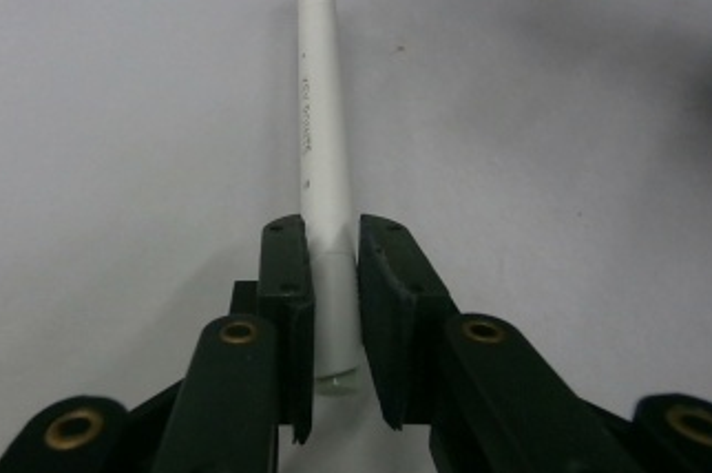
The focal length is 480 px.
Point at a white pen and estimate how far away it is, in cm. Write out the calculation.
Pixel: (321, 124)
Edges: (301, 178), (347, 175)
Apparent span = sqrt((347 - 301)^2 + (178 - 175)^2) = 46 px
Actual span ≈ 1.1 cm
Depth = focal length * actual span / apparent span = 480 * 1.1 / 46 = 11.5 cm
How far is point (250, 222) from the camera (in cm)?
14.0
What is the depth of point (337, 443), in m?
0.11
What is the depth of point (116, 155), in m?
0.15
